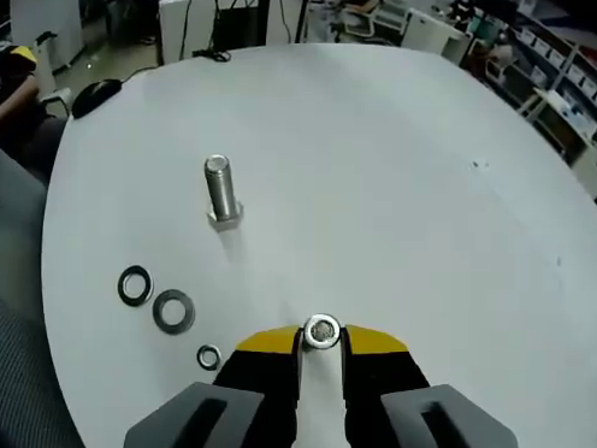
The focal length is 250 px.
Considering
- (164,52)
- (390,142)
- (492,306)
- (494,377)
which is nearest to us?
(494,377)

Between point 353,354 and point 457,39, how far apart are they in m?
4.10

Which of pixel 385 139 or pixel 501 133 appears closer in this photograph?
pixel 385 139

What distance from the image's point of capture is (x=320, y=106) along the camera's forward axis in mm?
346

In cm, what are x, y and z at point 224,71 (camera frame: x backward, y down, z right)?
(-39.1, -27.4, -13.8)

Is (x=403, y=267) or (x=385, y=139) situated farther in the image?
(x=385, y=139)

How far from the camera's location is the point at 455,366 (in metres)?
0.17

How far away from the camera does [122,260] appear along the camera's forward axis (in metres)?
0.19

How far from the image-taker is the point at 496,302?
0.20 m

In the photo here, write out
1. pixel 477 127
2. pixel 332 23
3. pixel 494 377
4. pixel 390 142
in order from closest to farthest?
pixel 494 377
pixel 390 142
pixel 477 127
pixel 332 23

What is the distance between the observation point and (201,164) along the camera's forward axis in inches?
10.14

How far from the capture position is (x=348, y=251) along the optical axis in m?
0.22

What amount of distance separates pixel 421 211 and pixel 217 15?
2093 mm

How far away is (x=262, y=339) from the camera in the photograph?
0.306 ft

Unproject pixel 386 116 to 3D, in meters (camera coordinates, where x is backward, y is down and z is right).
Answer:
(-0.359, -0.169, 0.138)

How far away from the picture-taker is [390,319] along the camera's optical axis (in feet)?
0.62

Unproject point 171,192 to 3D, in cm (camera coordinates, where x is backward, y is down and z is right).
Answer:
(-23.3, -3.1, -12.8)

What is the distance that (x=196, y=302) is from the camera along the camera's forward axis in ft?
0.59

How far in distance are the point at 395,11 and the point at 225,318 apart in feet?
12.85

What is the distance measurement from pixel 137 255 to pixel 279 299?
5.14 inches

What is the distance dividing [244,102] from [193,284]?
264 mm

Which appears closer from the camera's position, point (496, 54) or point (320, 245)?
point (320, 245)

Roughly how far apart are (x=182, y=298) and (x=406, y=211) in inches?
9.01
